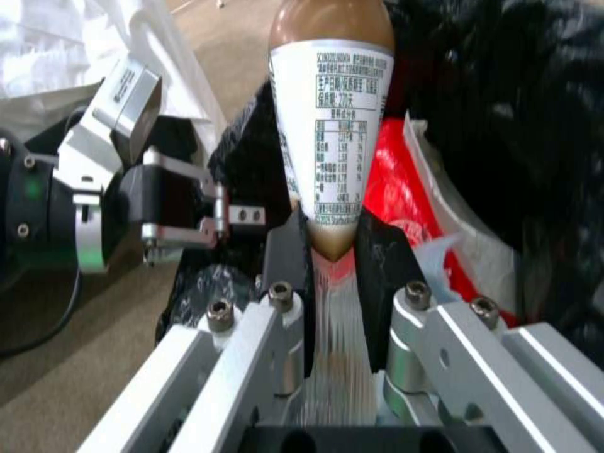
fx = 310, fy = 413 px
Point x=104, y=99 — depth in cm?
Approx. 19.2 cm
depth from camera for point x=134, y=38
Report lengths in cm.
Approx. 51.8 cm
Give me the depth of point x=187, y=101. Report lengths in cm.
Approx. 56.0 cm
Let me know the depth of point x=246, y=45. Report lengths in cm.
Approx. 170.1 cm
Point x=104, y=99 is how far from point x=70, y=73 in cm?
Approx. 40.6 cm
